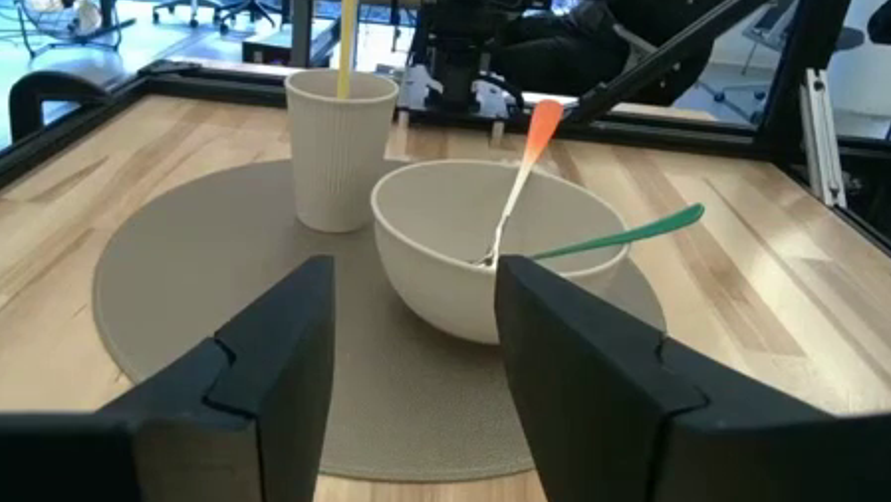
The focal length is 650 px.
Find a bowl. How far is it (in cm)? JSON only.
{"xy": [439, 199], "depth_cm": 44.2}
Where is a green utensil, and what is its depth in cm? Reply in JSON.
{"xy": [677, 221], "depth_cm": 33.9}
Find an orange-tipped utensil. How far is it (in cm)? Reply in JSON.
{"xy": [548, 110], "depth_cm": 46.3}
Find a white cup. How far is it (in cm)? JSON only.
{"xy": [342, 127], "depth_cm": 44.9}
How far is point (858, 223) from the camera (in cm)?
58.4
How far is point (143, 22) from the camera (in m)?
4.705
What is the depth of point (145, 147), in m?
0.628
